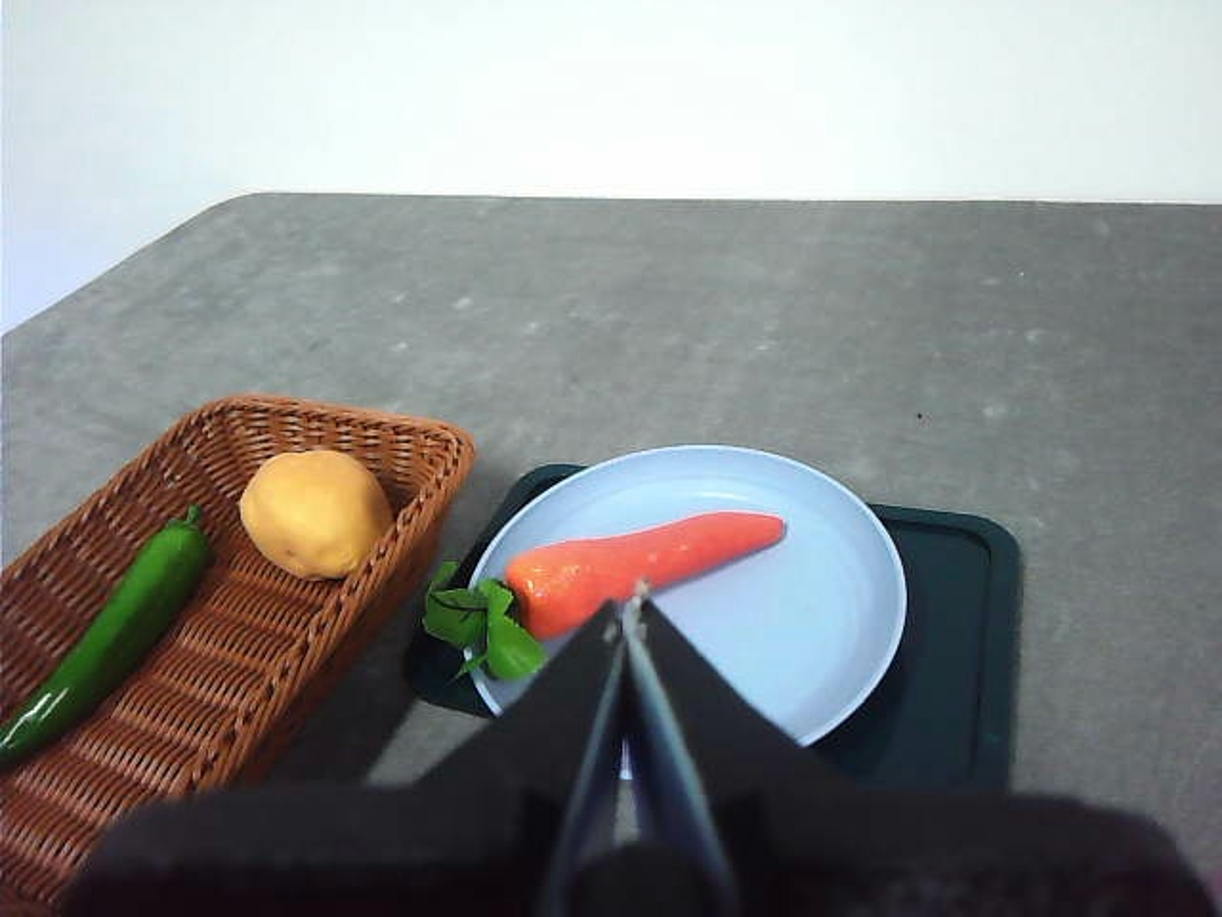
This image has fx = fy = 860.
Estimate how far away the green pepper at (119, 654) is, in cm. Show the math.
Real size ≈ 3.0 cm
Edges: (87, 629), (137, 668)
Size in the image = √((137 - 87)² + (668 - 629)²) = 63 px
Depth = focal length × real size / size in the image = 860 × 3.0 / 63 = 41.0 cm
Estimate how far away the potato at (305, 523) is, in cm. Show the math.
Real size ≈ 6.6 cm
Edges: (274, 563), (356, 460)
Size in the image = √((356 - 274)² + (563 - 460)²) = 132 px
Depth = focal length × real size / size in the image = 860 × 6.6 / 132 = 43.0 cm
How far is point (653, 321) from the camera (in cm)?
63.3
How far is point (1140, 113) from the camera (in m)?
0.61
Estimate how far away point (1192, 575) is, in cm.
38.8
